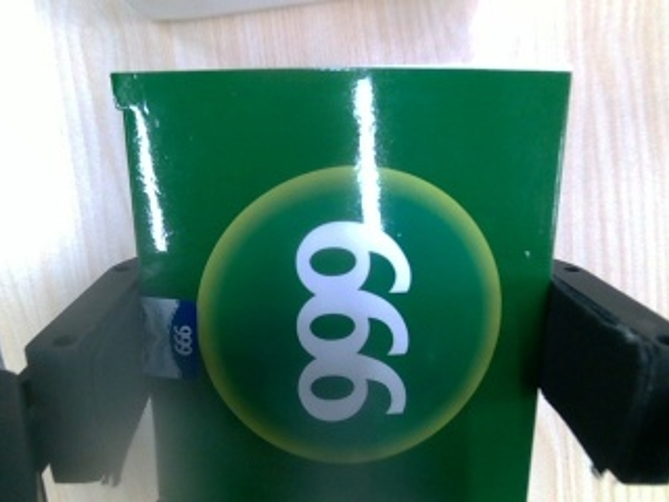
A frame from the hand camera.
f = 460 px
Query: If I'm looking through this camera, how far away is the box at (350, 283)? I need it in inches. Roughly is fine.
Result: 3 inches.
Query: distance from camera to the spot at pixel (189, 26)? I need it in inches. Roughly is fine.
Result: 7 inches.
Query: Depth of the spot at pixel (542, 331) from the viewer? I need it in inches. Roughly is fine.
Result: 3 inches.
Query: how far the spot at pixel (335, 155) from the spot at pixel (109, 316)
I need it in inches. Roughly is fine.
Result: 2 inches.
